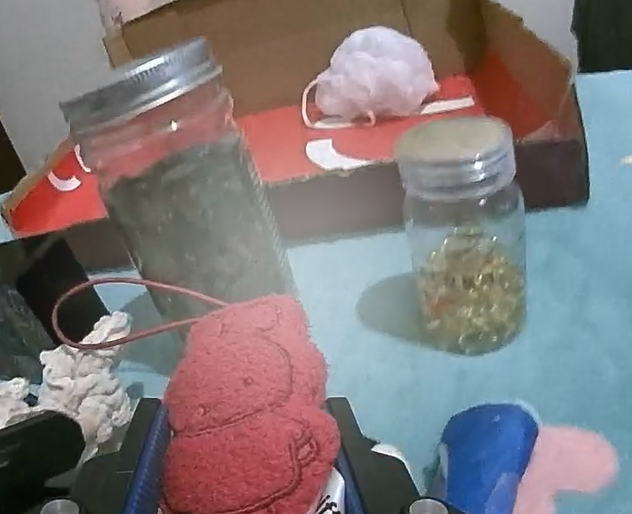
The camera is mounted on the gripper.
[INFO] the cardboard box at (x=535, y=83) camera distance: 28.2 centimeters
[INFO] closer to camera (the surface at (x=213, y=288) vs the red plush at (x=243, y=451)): the red plush at (x=243, y=451)
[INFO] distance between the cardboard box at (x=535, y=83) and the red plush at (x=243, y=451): 27.9 centimeters
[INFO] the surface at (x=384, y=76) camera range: 37.5 centimeters
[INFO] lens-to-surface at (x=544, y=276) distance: 20.9 centimeters
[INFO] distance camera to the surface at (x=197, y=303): 17.9 centimeters
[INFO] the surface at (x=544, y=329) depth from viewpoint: 18.4 centimeters
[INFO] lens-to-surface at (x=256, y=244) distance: 18.2 centimeters
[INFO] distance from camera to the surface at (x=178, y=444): 10.2 centimeters
